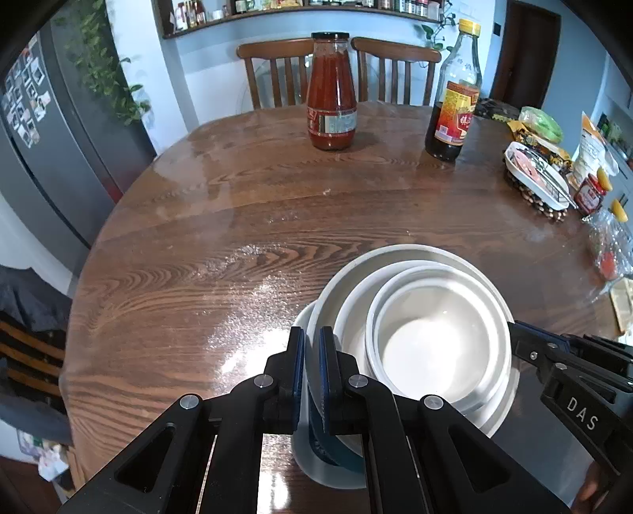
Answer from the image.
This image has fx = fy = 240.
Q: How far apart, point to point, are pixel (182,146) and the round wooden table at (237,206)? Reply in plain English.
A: The Euclidean distance from pixel (182,146) to the round wooden table at (237,206) measures 0.264 m.
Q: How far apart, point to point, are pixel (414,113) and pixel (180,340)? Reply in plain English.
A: The Euclidean distance from pixel (414,113) to pixel (180,340) measures 0.585 m.
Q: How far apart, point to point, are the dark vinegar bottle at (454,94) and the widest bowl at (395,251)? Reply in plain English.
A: The Euclidean distance from the dark vinegar bottle at (454,94) to the widest bowl at (395,251) measures 0.277 m.
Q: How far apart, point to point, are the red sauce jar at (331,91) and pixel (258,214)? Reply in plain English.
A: The Euclidean distance from the red sauce jar at (331,91) to pixel (258,214) measures 0.189 m.
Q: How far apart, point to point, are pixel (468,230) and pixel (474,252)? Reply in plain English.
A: The Euclidean distance from pixel (468,230) to pixel (474,252) measures 0.031 m.
